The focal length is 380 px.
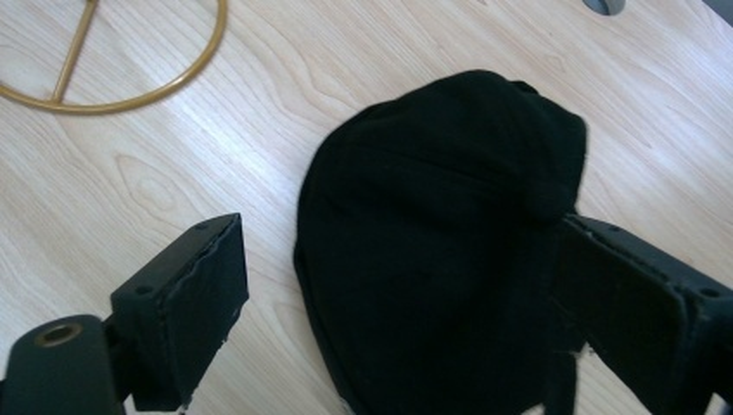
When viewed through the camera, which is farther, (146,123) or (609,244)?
(146,123)

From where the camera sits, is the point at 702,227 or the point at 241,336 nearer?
the point at 241,336

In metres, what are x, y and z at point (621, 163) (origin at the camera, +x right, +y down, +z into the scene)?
(0.200, -0.034, 0.292)

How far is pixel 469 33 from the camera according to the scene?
293 millimetres

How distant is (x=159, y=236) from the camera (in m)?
0.21

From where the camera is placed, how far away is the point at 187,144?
22.8 centimetres

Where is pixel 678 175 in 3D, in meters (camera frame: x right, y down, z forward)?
(0.252, -0.025, 0.301)

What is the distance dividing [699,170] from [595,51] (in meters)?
0.13

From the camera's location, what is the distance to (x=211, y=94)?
0.24 metres

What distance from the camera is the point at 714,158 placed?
1.027ft

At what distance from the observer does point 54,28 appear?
23.0 cm

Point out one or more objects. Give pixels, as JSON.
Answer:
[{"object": "black cap", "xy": [441, 234]}]

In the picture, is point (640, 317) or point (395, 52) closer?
point (640, 317)

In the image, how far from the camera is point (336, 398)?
0.21 m

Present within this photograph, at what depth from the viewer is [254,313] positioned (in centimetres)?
21.3

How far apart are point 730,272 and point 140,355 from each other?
39.2 cm

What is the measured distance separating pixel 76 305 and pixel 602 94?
1.281 ft

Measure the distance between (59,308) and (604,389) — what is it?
329 mm
